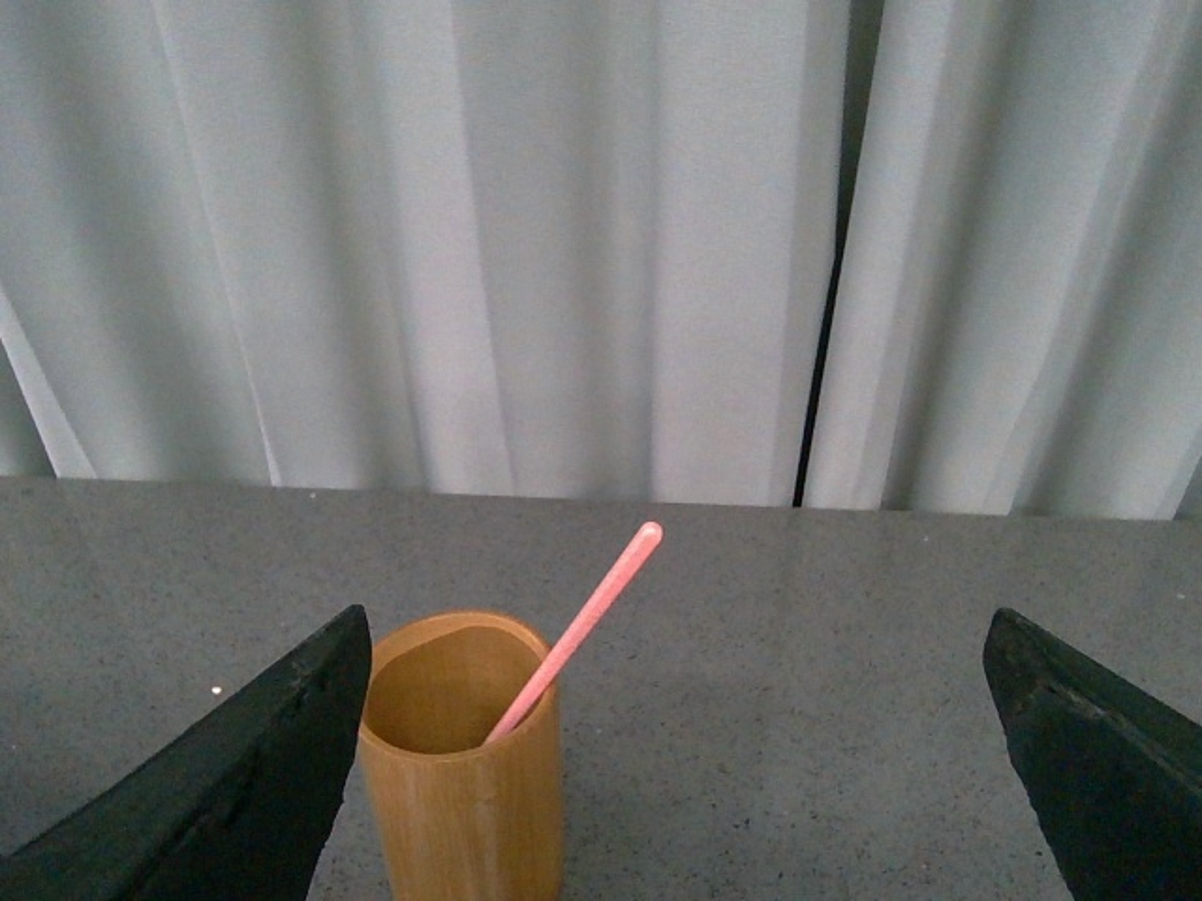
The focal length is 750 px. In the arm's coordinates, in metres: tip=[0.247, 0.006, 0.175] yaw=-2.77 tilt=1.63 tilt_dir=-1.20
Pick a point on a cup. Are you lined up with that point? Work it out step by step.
Cup: at (470, 811)
Going straight down, the gripper lands: below the picture
Gap right in the picture ~ -0.060 m
Gap up in the picture ~ 0.105 m
Picture right, in the arm's axes = (cos(yaw), sin(yaw)) = (cos(-2.77), sin(-2.77)) = (-0.932, -0.363)
Picture up, in the arm's axes = (-sin(yaw), cos(yaw)) = (0.363, -0.932)
Move = gap right * picture right + gap up * picture up = -0.060 * (-0.932, -0.363) + 0.105 * (0.363, -0.932) = (0.094, -0.076) m
Goal = tip + move = (0.247, 0.006) + (0.094, -0.076) = (0.341, -0.070) m
Distance to move = sqrt(0.094**2 + (-0.076)**2) = 0.121 m
Lined up (within 0.02 m)? 0.121 >= 0.02, so no
